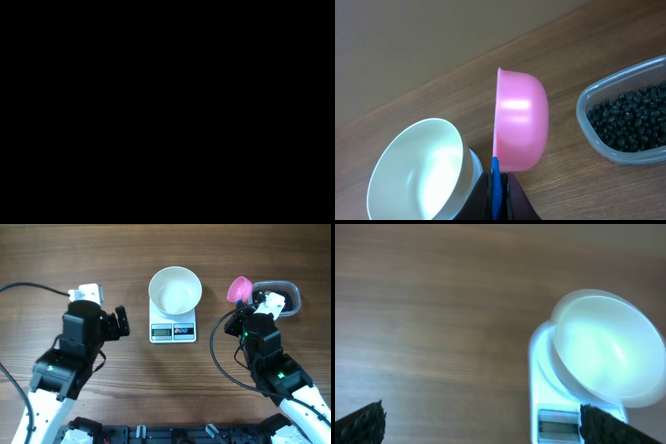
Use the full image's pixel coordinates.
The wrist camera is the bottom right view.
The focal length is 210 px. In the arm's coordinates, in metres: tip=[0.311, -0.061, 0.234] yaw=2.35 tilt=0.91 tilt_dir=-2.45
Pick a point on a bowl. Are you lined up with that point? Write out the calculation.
Bowl: pixel (609, 347)
Spot straight below the gripper: (468, 433)
Gap right in the image ≈ 0.232 m
Gap up in the image ≈ 0.134 m
Image right, in the arm's axes = (cos(yaw), sin(yaw)) = (cos(2.35), sin(2.35)) = (-0.703, 0.711)
Image up, in the arm's axes = (-sin(yaw), cos(yaw)) = (-0.711, -0.703)
Move = gap right * image right + gap up * image up = 0.232 * (-0.703, 0.711) + 0.134 * (-0.711, -0.703) = (-0.258, 0.071) m
New position = tip + move = (0.311, -0.061) + (-0.258, 0.071) = (0.053, 0.010) m
Length of the move = sqrt((-0.258)^2 + 0.071^2) = 0.268 m
Lined up (within 0.02 m)? 0.268 >= 0.02, so no
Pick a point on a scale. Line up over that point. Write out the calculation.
Scale: pixel (551, 417)
Spot straight below the gripper: (468, 433)
Gap right in the image ≈ 0.124 m
Gap up in the image ≈ 0.022 m
Image right, in the arm's axes = (cos(yaw), sin(yaw)) = (cos(2.35), sin(2.35)) = (-0.703, 0.711)
Image up, in the arm's axes = (-sin(yaw), cos(yaw)) = (-0.711, -0.703)
Move = gap right * image right + gap up * image up = 0.124 * (-0.703, 0.711) + 0.022 * (-0.711, -0.703) = (-0.103, 0.073) m
New position = tip + move = (0.311, -0.061) + (-0.103, 0.073) = (0.208, 0.012) m
Length of the move = sqrt((-0.103)^2 + 0.073^2) = 0.126 m
Lined up before the move (within 0.02 m)? 0.126 >= 0.02, so no
